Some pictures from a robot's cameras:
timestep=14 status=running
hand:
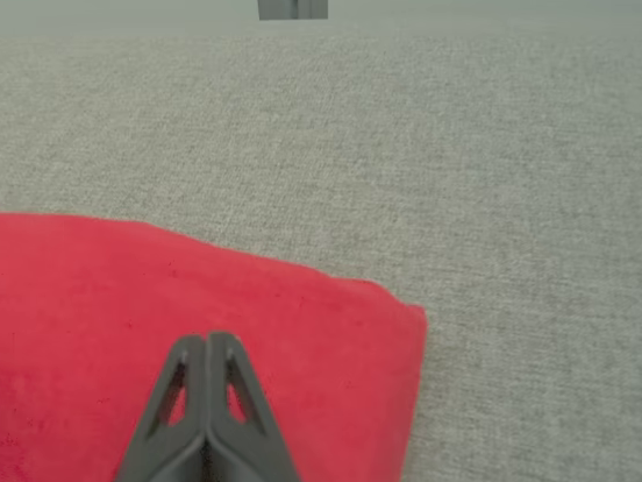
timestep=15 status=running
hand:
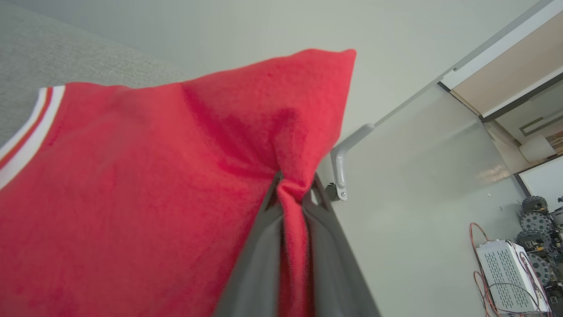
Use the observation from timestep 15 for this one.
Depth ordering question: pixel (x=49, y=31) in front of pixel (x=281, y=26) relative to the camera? Yes.
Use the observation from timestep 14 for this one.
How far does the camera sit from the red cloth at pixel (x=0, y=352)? About 12.9 cm.
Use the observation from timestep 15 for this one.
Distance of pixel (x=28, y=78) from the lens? About 17.5 cm.
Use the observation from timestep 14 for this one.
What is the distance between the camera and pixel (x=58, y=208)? About 21.4 cm.
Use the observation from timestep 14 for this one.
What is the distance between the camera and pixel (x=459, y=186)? About 21.9 cm.
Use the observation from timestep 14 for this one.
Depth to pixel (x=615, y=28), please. About 32.6 cm.
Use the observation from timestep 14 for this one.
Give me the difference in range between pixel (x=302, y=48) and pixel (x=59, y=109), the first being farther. About 4.3 cm.
